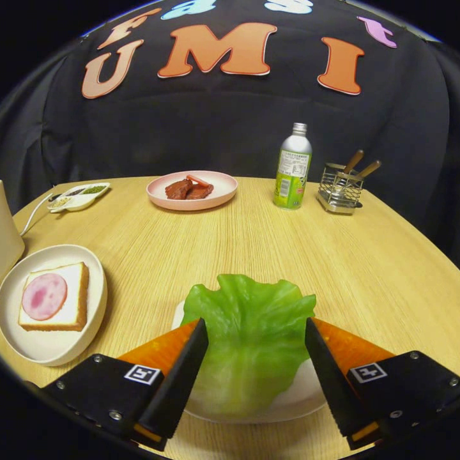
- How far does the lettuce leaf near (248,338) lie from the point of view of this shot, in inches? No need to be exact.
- 6 in
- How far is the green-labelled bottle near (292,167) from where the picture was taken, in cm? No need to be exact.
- 37 cm
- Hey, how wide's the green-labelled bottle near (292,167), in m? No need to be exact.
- 0.06 m
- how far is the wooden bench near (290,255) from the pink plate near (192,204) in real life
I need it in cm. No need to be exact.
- 21 cm
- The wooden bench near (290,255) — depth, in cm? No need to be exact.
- 29 cm
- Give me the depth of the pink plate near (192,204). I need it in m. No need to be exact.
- 0.37 m
